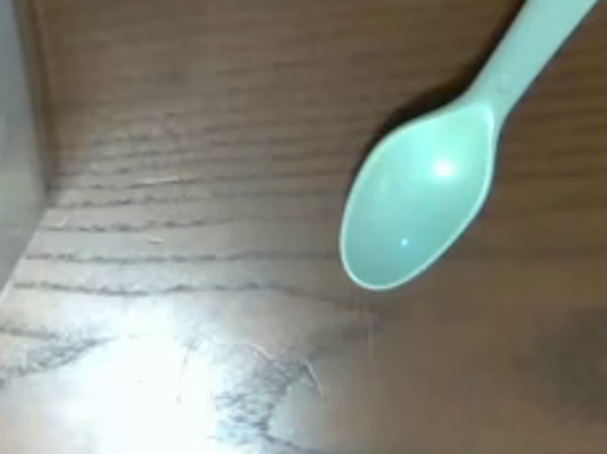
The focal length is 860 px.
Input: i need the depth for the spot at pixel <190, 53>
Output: About 22.7 cm.
